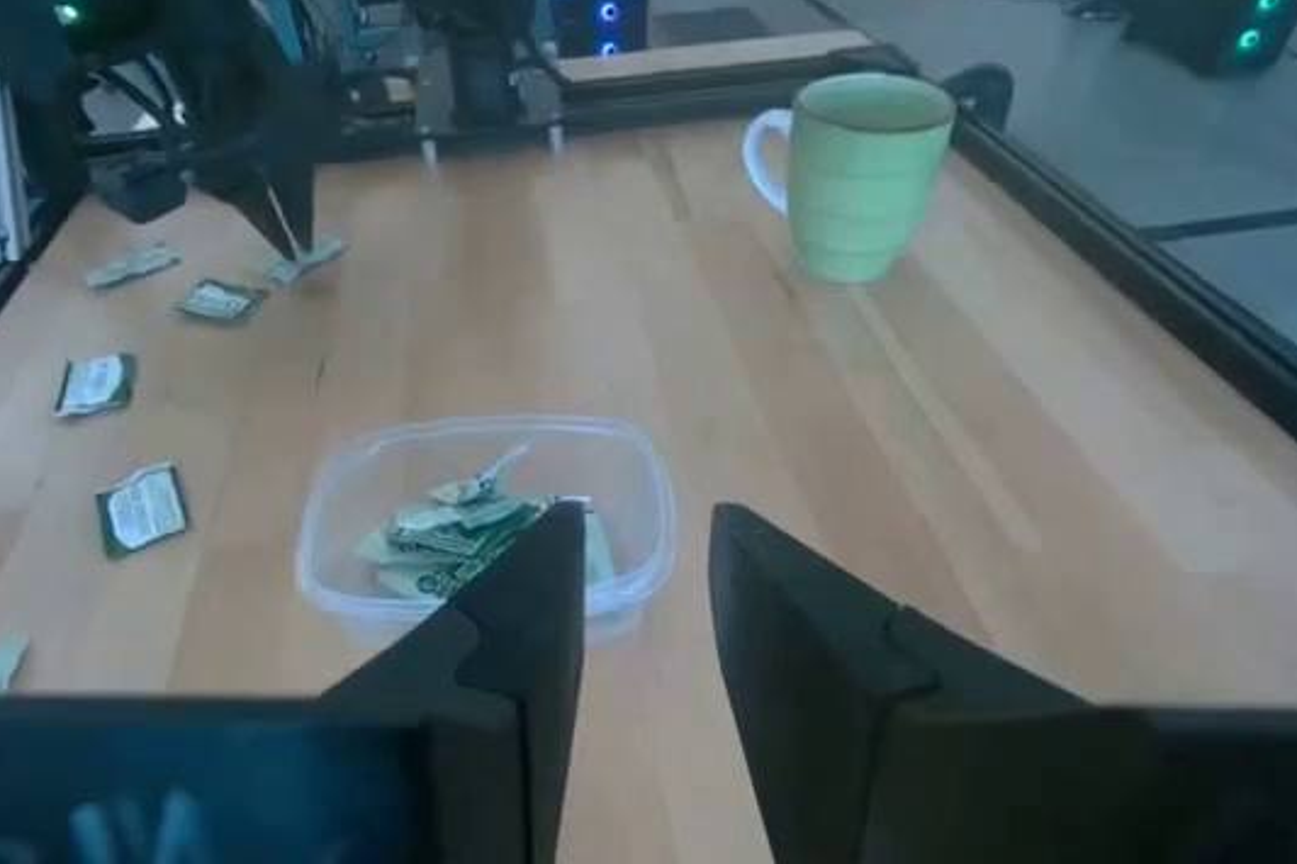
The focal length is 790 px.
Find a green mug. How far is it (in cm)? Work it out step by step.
Position in the image: (869, 125)
Endpoints: (804, 267), (869, 73)
Size in pixels = sqrt((869 - 804)**2 + (267 - 73)**2) = 205 px
Physical size ~ 11.7 cm
Depth = focal length * physical size / size in pixels = 790 * 11.7 / 205 = 45.1 cm
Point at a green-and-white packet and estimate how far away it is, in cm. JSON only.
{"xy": [144, 514], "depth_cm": 38.1}
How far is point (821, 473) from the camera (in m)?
0.38
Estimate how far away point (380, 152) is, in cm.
67.7
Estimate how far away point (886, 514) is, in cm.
35.7
